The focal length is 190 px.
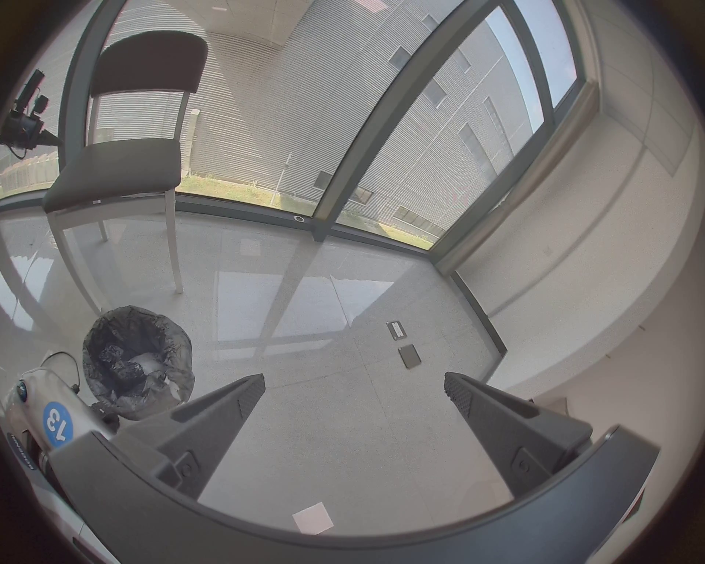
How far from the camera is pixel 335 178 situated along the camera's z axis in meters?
1.02

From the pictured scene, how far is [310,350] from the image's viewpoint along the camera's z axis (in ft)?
2.35

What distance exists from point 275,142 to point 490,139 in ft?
5.25

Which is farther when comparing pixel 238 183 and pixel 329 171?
pixel 329 171

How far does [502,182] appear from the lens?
144.1 cm

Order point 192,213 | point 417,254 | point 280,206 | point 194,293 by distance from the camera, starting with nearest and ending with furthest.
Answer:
point 194,293, point 192,213, point 280,206, point 417,254

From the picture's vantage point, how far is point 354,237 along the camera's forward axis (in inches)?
54.92

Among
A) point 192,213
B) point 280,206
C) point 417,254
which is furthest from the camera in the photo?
point 417,254

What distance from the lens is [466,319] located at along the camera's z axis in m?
1.69

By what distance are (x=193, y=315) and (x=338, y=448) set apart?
2.229 feet

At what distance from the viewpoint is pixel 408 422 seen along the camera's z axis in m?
0.71

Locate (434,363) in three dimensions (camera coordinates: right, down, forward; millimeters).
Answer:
(508, 490, 1044)

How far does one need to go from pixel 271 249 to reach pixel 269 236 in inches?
4.05

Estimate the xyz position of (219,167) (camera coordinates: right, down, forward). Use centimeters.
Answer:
(-66.1, -57.6, 74.1)

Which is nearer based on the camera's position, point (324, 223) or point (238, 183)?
point (238, 183)

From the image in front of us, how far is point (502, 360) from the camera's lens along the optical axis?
142.0 centimetres

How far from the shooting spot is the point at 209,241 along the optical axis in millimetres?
756

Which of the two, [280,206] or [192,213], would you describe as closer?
[192,213]

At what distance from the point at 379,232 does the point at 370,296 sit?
0.68 meters

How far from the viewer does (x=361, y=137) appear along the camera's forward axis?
843 mm

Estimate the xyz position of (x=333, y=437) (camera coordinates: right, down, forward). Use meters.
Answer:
(-0.060, 0.529, 0.537)

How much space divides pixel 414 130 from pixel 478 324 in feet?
6.30

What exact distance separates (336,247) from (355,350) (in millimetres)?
703
